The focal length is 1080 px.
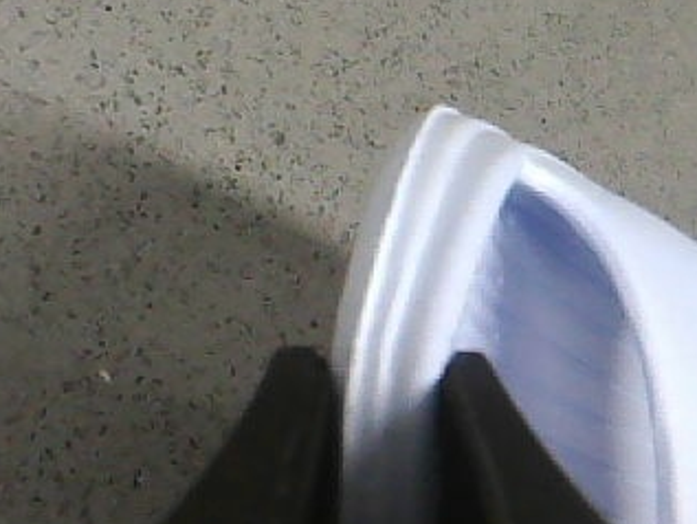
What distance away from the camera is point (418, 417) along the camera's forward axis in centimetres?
10.5

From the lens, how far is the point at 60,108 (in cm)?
25.9

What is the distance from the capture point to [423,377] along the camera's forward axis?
106 mm

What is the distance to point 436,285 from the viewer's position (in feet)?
0.36

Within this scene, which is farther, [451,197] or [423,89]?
[423,89]

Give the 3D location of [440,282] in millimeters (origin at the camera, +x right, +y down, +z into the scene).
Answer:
(9, 2, 111)

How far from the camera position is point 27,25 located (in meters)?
0.26

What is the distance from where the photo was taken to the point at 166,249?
269 mm

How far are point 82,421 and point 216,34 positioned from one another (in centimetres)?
11.3

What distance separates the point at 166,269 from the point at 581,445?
142mm

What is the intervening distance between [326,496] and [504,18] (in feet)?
1.07

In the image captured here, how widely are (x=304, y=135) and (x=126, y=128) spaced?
60mm

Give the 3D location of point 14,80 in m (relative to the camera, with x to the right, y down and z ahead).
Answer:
(-0.078, -0.042, 0.253)

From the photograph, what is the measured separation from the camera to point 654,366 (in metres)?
0.13

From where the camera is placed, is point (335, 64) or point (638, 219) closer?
point (638, 219)

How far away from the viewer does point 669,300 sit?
0.14 metres

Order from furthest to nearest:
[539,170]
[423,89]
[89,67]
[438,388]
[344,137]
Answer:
[423,89] > [344,137] > [89,67] > [539,170] > [438,388]

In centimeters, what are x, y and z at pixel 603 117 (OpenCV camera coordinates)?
(10.3, -5.8, 43.0)

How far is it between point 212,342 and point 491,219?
0.526 feet

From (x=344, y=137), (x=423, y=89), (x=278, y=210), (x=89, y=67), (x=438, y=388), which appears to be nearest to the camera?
(x=438, y=388)

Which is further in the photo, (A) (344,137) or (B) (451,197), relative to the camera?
(A) (344,137)

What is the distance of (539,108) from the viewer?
40.1 centimetres

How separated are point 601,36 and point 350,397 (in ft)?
1.23
